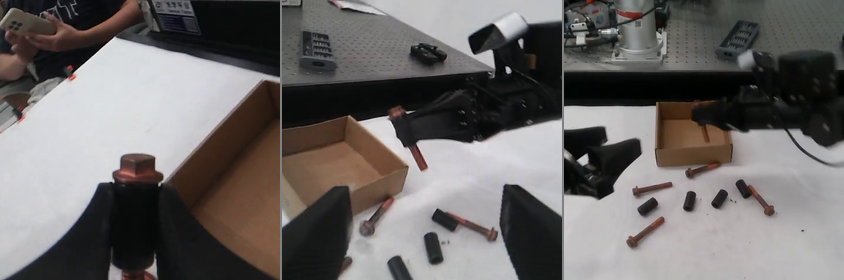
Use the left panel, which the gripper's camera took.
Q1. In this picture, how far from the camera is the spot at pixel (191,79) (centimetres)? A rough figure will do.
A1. about 42 cm

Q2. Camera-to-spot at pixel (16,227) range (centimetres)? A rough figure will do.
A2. about 37 cm

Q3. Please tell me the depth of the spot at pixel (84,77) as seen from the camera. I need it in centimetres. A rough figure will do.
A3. about 59 cm

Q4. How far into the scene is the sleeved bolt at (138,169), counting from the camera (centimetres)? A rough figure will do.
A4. about 11 cm

